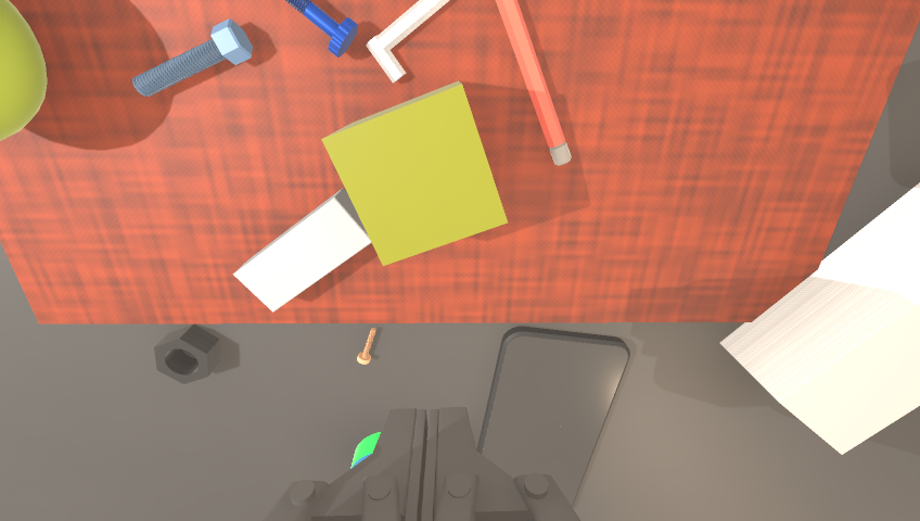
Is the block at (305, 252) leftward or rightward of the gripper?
I'm going with left.

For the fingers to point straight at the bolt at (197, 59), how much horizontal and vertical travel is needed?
Shift 9.2 centimetres to the left and 8.6 centimetres up.

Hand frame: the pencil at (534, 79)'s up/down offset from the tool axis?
Looks like 7.8 centimetres up.

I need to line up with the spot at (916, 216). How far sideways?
Roughly 22.0 centimetres to the right for the spot at (916, 216).

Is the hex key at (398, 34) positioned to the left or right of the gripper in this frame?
Left, judging by the image.

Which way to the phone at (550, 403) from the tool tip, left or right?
Right, as far as I can tell.

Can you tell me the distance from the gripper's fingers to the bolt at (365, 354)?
It's 12.8 centimetres.

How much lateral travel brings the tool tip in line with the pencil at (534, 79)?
3.8 centimetres to the right.

